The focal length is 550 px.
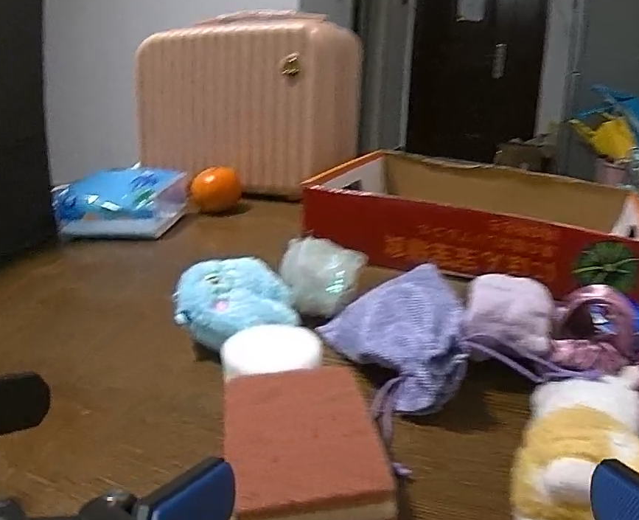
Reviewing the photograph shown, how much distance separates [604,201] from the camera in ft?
1.952

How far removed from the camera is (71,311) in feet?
1.432

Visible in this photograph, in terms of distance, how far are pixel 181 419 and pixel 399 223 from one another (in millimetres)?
267

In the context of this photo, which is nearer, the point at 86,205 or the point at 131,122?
the point at 86,205

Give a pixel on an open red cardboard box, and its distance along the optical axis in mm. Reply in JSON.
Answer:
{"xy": [480, 237], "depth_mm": 455}

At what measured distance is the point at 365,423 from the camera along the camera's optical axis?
246mm

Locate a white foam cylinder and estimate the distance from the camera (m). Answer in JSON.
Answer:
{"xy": [270, 350], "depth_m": 0.311}

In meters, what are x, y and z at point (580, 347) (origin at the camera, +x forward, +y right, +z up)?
(0.300, 0.156, -0.050)

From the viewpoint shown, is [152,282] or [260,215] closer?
[152,282]

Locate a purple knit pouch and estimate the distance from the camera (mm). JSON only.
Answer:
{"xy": [405, 335], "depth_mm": 320}

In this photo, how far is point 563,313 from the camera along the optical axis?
310 mm

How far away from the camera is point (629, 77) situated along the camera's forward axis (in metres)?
2.580

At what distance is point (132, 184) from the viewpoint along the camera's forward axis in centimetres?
61.0

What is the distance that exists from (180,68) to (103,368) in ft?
1.591

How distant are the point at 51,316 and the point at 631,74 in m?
3.073

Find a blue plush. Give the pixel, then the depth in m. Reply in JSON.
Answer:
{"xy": [233, 300], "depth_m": 0.362}

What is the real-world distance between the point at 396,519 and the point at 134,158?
11.682ft

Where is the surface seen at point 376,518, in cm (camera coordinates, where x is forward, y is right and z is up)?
(21.1, 2.1, -10.7)

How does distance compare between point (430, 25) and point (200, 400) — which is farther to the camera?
point (430, 25)

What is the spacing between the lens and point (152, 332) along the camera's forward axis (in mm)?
399

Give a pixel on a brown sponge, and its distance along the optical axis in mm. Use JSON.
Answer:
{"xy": [301, 451], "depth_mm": 229}

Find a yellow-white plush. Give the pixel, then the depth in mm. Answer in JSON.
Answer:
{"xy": [584, 451], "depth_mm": 185}

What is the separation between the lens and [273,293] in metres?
0.390
